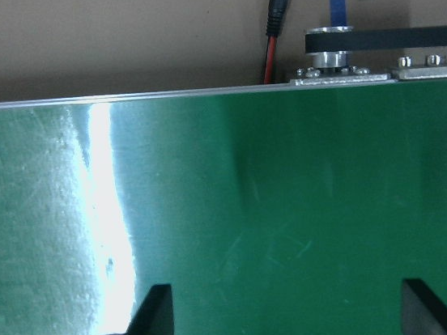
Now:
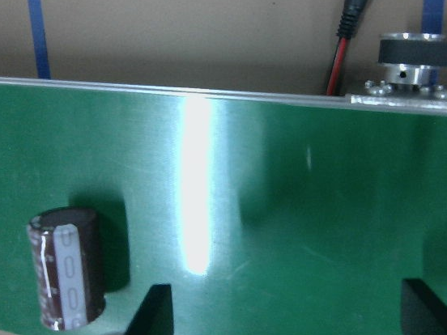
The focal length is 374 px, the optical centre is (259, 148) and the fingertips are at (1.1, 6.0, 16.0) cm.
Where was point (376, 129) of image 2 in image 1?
[317, 103]
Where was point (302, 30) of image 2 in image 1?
[235, 33]
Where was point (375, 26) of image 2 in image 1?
[295, 24]
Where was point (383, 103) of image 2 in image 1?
[320, 82]
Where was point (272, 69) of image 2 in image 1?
[214, 69]
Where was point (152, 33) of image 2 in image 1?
[94, 48]
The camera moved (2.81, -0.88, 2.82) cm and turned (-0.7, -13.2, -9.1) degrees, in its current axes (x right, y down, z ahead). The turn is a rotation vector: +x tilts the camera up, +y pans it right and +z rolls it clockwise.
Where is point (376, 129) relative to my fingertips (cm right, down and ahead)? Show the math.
In image 1: (317, 103)
Lens distortion: small
Without the rotation = (317, 103) rotated by (0.7, 13.2, 9.1) degrees = (417, 113)
Disparity in x = 417 - 376 = 41 px
Pixels from centre = 417 - 259 = 158 px
Depth = (focal length × move right - pixels from centre × move ahead) / disparity = (374 × 2.81 - 158 × 2.82) / 41 = (1050.94 - 445.56) / 41 = 605.38 / 41 = 14.8 cm
Right of the camera = (x - centre x) × depth / focal length = (376 - 259) × 14.8 / 374 = 4.6 cm
Down from the camera = (y - centre y) × depth / focal length = (129 - 148) × 14.8 / 374 = -0.8 cm
Offset = (right, down, depth) - fingertips = (4.6, -0.8, 14.8) - (1.1, 6.0, 16.0) = (3.5, -6.8, -1.2) cm
Would the fingertips close on that exact spot? no
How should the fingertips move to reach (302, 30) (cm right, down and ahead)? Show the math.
In image 1: (235, 33)
Lens distortion: small
Without the rotation = (235, 33) rotated by (0.7, 13.2, 9.1) degrees = (341, 30)
Disparity in x = 341 - 302 = 39 px
Pixels from centre = 341 - 259 = 82 px
Depth = (focal length × move right - pixels from centre × move ahead) / disparity = (374 × 2.81 - 82 × 2.82) / 39 = (1050.94 - 231.24) / 39 = 819.7 / 39 = 21.0 cm
Right of the camera = (x - centre x) × depth / focal length = (302 - 259) × 21.0 / 374 = 2.4 cm
Down from the camera = (y - centre y) × depth / focal length = (30 - 148) × 21.0 / 374 = -6.6 cm
Offset = (right, down, depth) - fingertips = (2.4, -6.6, 21.0) - (1.1, 6.0, 16.0) = (1.3, -12.6, 5.0) cm
Would the fingertips close on that exact spot? no
